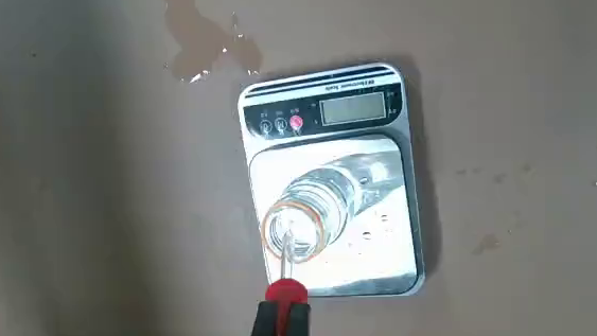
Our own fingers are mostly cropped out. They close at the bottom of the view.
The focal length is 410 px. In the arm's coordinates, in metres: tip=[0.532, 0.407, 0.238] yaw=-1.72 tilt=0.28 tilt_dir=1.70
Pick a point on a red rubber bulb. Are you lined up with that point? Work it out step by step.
Red rubber bulb: pixel (287, 292)
Going straight down, the gripper lands at: (364, 199)
Gap right in the picture ~ -0.001 m
Gap up in the picture ~ 0.009 m (as if seen from straight overhead; perspective puts the point's pixel below the landing spot)
Picture right, in the arm's axes = (cos(yaw), sin(yaw)) = (cos(-1.72), sin(-1.72)) = (-0.149, -0.989)
Picture up, in the arm's axes = (-sin(yaw), cos(yaw)) = (0.989, -0.149)
Move = gap right * picture right + gap up * picture up = -0.001 * (-0.149, -0.989) + 0.009 * (0.989, -0.149) = (0.009, 0.000) m
Target = tip + move = (0.532, 0.407) + (0.009, 0.000) = (0.541, 0.407) m
Length of the move = sqrt(0.009**2 + 0.000**2) = 0.009 m
Lined up (within 0.02 m)? 0.009 < 0.02, so yes
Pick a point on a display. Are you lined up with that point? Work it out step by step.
Display: pixel (352, 110)
Going straight down, the gripper lands at: (364, 199)
Gap right in the picture ~ -0.013 m
Gap up in the picture ~ 0.074 m
Picture right, in the arm's axes = (cos(yaw), sin(yaw)) = (cos(-1.72), sin(-1.72)) = (-0.149, -0.989)
Picture up, in the arm's axes = (-sin(yaw), cos(yaw)) = (0.989, -0.149)
Move = gap right * picture right + gap up * picture up = -0.013 * (-0.149, -0.989) + 0.074 * (0.989, -0.149) = (0.075, 0.002) m
Target = tip + move = (0.532, 0.407) + (0.075, 0.002) = (0.607, 0.409) m
Length of the move = sqrt(0.075**2 + 0.002**2) = 0.075 m
Lined up (within 0.02 m)? 0.075 >= 0.02, so no
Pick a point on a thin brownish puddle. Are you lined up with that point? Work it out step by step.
Thin brownish puddle: pixel (203, 34)
Going straight down, the gripper lands at: (364, 199)
Gap right in the picture ~ -0.160 m
Gap up in the picture ~ 0.145 m
Picture right, in the arm's axes = (cos(yaw), sin(yaw)) = (cos(-1.72), sin(-1.72)) = (-0.149, -0.989)
Picture up, in the arm's axes = (-sin(yaw), cos(yaw)) = (0.989, -0.149)
Move = gap right * picture right + gap up * picture up = -0.160 * (-0.149, -0.989) + 0.145 * (0.989, -0.149) = (0.167, 0.137) m
Target = tip + move = (0.532, 0.407) + (0.167, 0.137) = (0.699, 0.544) m
Length of the move = sqrt(0.167**2 + 0.137**2) = 0.216 m
Lined up (within 0.02 m)? 0.216 >= 0.02, so no
